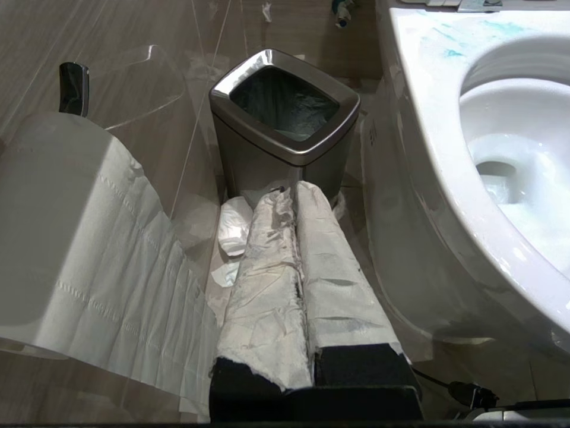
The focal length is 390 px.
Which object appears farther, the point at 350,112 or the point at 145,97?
the point at 350,112

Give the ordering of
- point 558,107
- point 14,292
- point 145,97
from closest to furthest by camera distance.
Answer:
1. point 14,292
2. point 145,97
3. point 558,107

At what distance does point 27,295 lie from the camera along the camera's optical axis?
0.479 feet

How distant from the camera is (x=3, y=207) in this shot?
0.16 metres

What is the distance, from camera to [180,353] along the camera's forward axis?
0.973 feet

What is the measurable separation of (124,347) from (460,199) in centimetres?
33.4

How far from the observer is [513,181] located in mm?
640

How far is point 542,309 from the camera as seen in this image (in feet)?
1.15

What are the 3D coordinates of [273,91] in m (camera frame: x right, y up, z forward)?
(-0.023, 0.225, 0.717)

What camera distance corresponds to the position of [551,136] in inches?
23.81

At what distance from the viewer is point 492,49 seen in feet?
1.67

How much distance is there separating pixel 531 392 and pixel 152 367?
77.4 centimetres

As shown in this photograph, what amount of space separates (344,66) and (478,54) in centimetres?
60.0

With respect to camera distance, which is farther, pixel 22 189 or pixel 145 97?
pixel 145 97

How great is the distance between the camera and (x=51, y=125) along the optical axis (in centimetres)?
17.5

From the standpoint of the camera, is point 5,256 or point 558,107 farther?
point 558,107

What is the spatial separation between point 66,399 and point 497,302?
41.4 centimetres

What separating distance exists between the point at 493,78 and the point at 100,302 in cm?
58.7

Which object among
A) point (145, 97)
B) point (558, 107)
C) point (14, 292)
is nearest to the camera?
point (14, 292)

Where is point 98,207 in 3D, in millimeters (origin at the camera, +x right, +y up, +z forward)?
(-89, 3, 177)

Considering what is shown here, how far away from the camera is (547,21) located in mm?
536

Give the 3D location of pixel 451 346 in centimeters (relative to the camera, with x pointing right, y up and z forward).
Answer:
(32.8, -26.3, 78.9)

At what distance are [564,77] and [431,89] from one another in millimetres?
238
